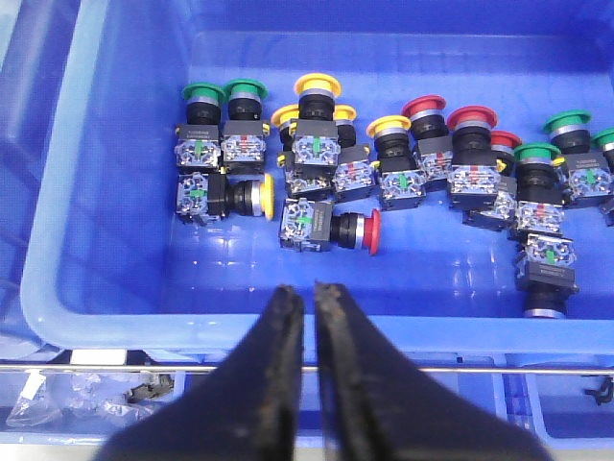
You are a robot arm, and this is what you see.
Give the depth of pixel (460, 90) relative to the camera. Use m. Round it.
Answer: That's 0.44 meters.
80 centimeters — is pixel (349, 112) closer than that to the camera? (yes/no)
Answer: Yes
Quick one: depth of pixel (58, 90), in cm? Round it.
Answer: Pixel (58, 90) sits about 30 centimeters away.
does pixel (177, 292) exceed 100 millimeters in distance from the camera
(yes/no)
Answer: Yes
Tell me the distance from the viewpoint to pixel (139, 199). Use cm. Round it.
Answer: Estimated at 31 centimeters.
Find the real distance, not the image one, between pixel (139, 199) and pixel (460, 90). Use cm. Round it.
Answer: They're about 30 centimeters apart.
